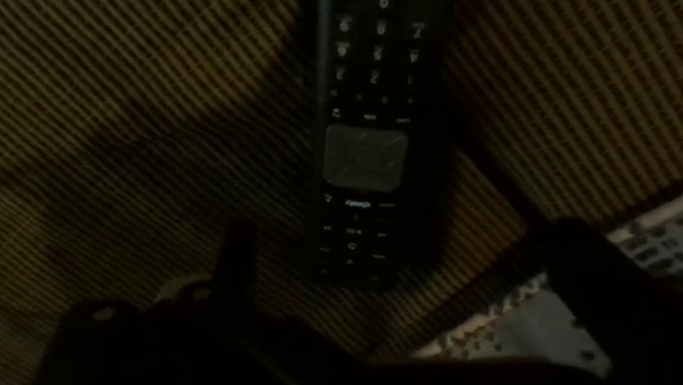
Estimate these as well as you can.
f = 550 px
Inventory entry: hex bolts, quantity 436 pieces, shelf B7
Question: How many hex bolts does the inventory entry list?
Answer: 436 pieces

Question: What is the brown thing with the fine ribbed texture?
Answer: It looks like a piece of coarse woven fabric.

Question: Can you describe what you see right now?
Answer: In dim light, a black remote control lies on a brown ribbed surface, with dark gripper parts along the bottom and a pale patterned area at the lower right.

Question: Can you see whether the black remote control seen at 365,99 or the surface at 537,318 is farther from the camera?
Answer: Looks like the surface at 537,318.

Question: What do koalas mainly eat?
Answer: Koalas mainly eat eucalyptus leaves.

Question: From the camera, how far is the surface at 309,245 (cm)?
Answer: Approximately 27.3 cm.

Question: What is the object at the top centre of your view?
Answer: A black remote control

